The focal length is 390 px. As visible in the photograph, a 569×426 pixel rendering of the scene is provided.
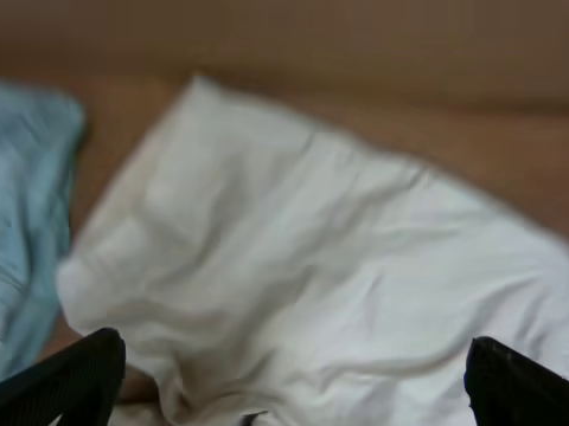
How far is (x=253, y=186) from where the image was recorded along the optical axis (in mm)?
379

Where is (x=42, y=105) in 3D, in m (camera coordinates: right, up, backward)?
(-0.197, 0.088, -0.319)

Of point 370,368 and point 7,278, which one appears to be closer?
point 7,278

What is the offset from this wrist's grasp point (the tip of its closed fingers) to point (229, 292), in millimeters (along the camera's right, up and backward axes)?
(-53, -40, -263)

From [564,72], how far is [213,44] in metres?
0.322

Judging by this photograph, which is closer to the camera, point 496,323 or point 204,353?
point 204,353

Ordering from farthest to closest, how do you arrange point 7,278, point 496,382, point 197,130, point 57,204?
point 197,130, point 57,204, point 7,278, point 496,382

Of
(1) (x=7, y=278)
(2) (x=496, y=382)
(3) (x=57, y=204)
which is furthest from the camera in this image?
(3) (x=57, y=204)

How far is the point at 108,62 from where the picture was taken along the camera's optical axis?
359mm

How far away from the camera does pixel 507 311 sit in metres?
0.383

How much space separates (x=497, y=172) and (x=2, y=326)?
0.477 m

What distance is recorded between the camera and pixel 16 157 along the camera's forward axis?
0.985 feet

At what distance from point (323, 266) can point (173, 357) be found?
0.158 m

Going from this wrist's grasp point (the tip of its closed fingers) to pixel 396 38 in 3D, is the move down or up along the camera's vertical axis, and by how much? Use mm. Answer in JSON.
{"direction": "up", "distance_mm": 173}

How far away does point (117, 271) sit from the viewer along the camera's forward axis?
347 millimetres

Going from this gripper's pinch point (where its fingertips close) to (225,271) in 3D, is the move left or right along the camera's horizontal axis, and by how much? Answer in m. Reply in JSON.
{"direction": "left", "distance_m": 0.057}

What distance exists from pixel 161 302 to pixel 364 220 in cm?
20.7

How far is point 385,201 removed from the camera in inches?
15.37

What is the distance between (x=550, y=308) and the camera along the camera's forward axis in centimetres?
38.8

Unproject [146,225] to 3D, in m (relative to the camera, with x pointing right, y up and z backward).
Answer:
(-0.125, -0.011, -0.353)

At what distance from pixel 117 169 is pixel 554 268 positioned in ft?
1.496

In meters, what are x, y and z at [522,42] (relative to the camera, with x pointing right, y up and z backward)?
(0.191, 0.138, -0.300)

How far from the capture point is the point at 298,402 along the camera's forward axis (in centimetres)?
34.6

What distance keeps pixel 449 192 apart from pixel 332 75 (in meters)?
0.171

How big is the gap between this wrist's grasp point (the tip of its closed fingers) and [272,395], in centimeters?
28.2

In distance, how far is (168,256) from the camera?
1.177 feet
